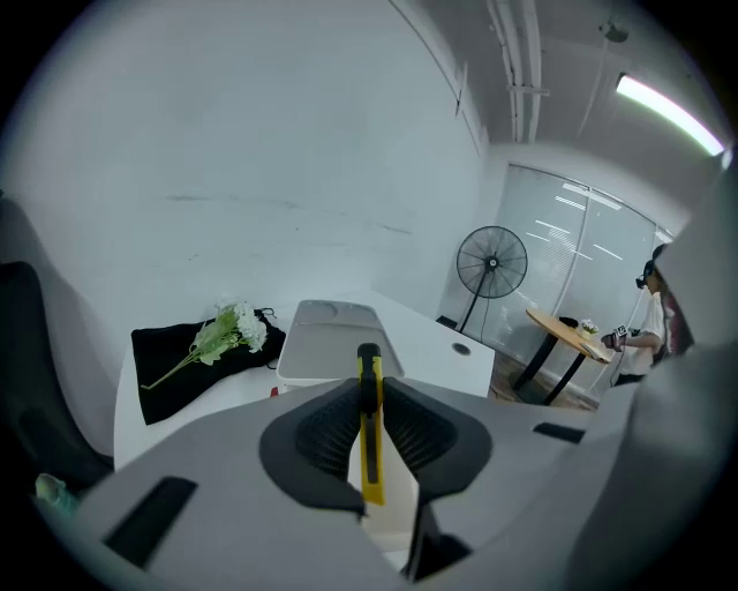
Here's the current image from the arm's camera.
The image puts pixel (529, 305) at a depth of 5.6 feet.
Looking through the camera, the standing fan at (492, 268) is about 5.3 feet away.
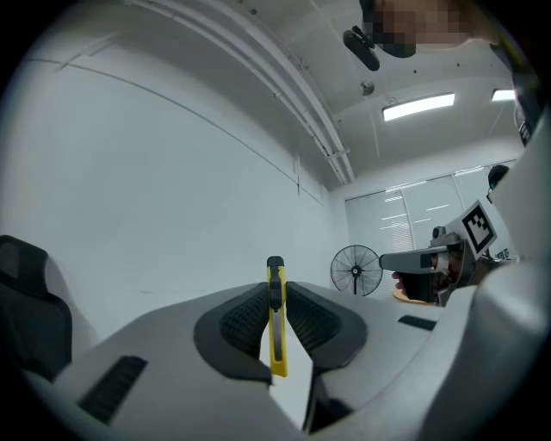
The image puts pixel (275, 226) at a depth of 3.6 feet.
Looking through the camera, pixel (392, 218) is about 5.8 feet away.
